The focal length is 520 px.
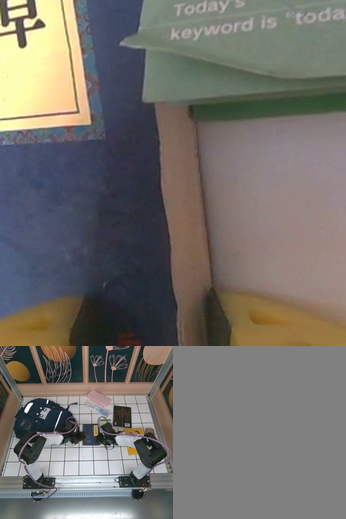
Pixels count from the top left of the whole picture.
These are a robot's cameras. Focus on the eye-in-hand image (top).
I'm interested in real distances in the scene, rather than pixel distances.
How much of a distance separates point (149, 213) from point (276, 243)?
22mm

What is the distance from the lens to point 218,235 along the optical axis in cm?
9.2

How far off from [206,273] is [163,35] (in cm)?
4.2

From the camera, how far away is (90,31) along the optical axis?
0.300 ft

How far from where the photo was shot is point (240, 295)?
89 millimetres

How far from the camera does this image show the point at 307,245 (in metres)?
0.087

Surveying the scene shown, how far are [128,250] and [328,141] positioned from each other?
4.0 cm

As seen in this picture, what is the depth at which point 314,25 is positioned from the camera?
71 millimetres

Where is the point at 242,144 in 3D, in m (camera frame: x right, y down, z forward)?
(0.011, -0.005, 0.087)

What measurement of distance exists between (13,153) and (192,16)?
46 mm

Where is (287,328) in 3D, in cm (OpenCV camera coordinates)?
(1.6, 2.2, 7.8)

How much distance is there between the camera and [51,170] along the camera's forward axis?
0.098 m

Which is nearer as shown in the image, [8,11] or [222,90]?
[222,90]

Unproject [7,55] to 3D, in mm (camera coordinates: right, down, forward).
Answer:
(-33, -23, 100)

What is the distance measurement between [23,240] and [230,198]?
0.147ft

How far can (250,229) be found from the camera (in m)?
0.090

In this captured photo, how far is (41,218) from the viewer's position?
0.102 meters

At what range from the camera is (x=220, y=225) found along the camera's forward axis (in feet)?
0.301
